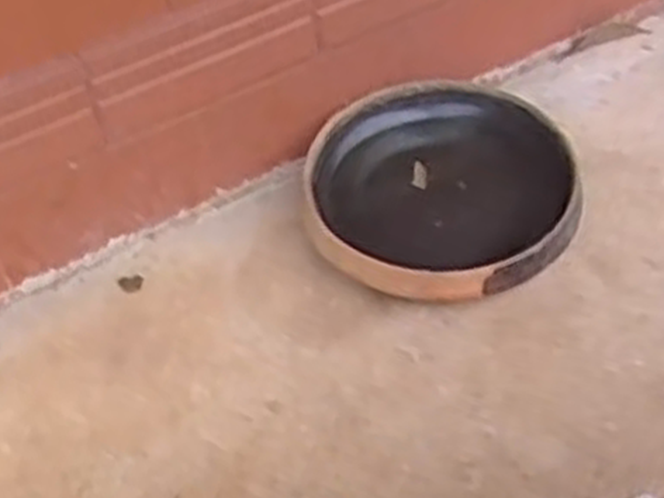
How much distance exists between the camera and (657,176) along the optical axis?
918mm

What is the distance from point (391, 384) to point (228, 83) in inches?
11.05

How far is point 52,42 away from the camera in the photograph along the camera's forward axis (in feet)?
2.464

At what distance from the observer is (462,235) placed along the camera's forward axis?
871mm

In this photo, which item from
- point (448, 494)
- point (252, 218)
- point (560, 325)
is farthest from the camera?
point (252, 218)

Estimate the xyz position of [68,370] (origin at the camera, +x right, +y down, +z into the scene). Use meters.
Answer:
(-0.212, 0.098, 0.826)

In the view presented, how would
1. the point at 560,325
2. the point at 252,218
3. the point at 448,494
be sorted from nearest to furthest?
the point at 448,494 → the point at 560,325 → the point at 252,218

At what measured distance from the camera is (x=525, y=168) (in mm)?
906

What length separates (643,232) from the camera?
0.876m

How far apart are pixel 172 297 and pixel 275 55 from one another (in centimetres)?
22.0

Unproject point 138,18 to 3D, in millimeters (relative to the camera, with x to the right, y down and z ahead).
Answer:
(-147, -175, 771)

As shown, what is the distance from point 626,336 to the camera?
2.658 ft

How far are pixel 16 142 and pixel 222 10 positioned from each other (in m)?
0.193

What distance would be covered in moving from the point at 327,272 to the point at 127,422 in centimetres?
20.6

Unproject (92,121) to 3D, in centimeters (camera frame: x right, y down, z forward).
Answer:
(-19.2, -10.2, 81.4)

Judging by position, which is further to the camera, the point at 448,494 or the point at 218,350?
the point at 218,350

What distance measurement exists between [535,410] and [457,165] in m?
0.237

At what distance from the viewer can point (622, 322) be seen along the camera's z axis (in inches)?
32.24

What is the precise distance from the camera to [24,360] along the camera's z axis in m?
0.835

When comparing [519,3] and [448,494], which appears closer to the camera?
[448,494]

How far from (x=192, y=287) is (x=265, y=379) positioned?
0.367 feet

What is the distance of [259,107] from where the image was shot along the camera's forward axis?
89.4cm

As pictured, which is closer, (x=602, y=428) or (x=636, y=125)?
(x=602, y=428)
